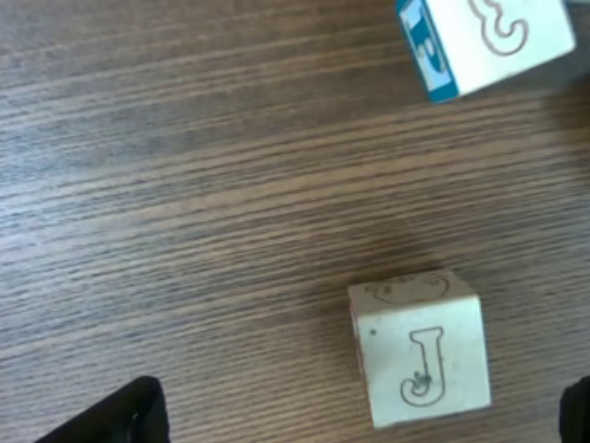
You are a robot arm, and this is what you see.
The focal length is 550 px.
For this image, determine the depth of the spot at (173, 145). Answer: 15.6 cm
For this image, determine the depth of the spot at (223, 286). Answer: 16.0 cm
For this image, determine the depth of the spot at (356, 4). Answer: 14.8 cm
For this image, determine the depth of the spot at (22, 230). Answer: 16.1 cm
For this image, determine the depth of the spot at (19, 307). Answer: 16.4 cm
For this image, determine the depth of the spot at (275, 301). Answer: 16.0 cm
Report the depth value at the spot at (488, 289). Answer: 15.7 cm
